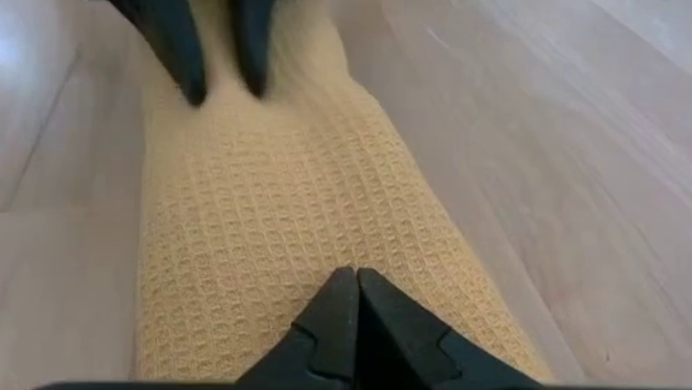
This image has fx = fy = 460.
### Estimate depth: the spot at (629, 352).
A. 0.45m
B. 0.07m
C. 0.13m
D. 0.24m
C.

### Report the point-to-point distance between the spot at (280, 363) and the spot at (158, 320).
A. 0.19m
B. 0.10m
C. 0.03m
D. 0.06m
D.

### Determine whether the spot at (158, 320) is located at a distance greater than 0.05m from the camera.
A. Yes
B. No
A.

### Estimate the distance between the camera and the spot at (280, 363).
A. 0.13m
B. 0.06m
B.

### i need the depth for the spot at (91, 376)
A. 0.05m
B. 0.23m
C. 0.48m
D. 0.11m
D.

